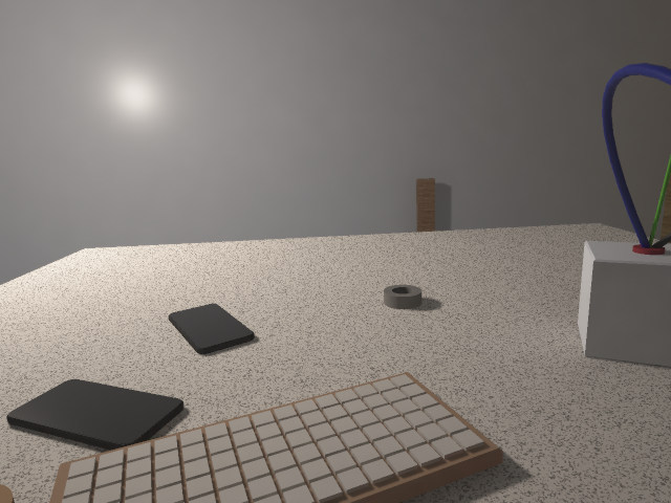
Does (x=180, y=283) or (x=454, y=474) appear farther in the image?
(x=180, y=283)

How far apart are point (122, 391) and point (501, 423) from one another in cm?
35.5

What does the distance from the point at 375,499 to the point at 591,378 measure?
27.3 centimetres

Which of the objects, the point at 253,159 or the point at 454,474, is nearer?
the point at 454,474

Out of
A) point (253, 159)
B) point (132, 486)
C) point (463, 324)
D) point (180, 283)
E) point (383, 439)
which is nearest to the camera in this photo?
point (132, 486)

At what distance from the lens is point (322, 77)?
2671 mm

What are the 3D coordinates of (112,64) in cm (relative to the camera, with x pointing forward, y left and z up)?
(239.4, 119.2, 100.1)

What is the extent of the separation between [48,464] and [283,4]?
2.687 metres

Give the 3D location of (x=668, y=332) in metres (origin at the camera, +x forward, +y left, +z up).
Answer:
(0.445, -0.331, -0.081)

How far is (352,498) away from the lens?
28.7 centimetres

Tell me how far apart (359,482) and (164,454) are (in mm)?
147

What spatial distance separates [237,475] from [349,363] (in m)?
0.206

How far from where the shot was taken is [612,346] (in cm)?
46.8

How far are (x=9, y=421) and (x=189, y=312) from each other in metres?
0.263

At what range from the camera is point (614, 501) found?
0.292 meters

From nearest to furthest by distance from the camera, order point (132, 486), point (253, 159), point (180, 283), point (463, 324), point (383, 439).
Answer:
point (132, 486) < point (383, 439) < point (463, 324) < point (180, 283) < point (253, 159)

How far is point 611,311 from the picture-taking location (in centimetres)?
46.1

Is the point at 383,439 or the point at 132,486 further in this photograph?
the point at 383,439

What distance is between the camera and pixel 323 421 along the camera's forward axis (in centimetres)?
36.3

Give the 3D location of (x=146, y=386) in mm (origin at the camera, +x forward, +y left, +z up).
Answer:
(464, 196, -140)

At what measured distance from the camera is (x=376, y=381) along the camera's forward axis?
1.374 feet

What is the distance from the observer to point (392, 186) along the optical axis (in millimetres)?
2927

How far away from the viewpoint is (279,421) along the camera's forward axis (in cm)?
36.6
